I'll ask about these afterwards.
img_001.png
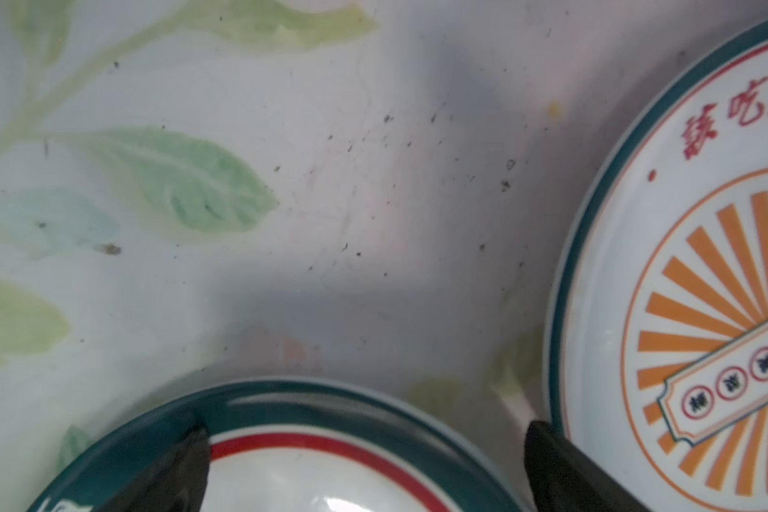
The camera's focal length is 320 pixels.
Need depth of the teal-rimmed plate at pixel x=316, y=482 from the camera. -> ~10.4 cm
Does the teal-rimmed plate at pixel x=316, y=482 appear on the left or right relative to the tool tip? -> left
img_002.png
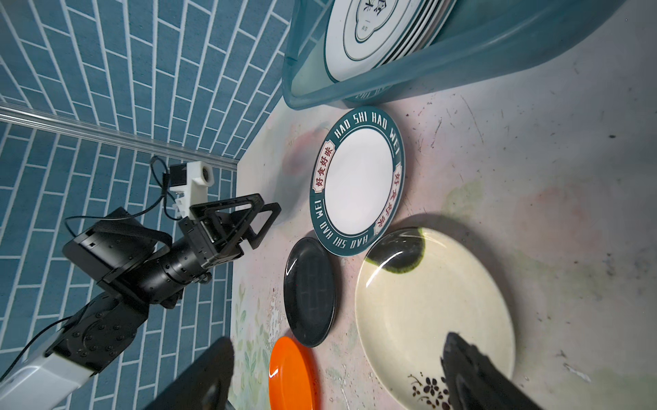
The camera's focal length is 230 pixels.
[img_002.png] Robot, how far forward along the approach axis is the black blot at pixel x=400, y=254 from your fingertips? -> ~13.1 cm
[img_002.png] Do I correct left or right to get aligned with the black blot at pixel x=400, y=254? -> right
